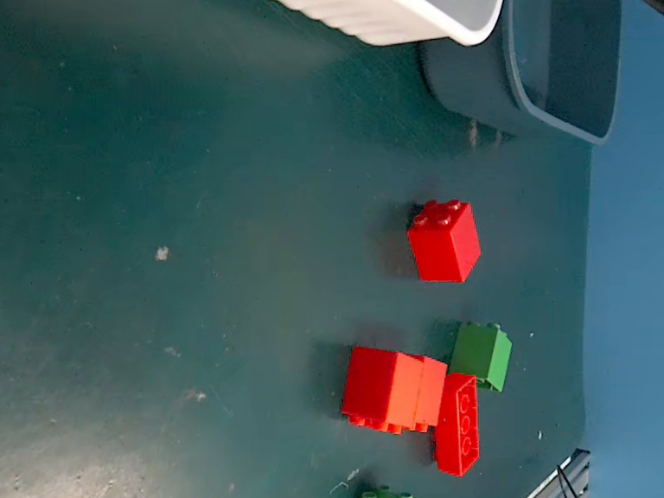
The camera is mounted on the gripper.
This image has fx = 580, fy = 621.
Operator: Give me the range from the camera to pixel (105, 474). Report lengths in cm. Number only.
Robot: 21.4
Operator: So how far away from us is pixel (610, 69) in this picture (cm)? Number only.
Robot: 52.2
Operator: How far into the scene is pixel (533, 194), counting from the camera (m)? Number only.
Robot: 0.574
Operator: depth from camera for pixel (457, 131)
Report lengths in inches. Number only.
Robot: 17.4
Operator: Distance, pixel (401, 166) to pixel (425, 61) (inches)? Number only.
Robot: 2.4
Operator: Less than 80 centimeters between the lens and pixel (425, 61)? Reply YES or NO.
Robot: YES
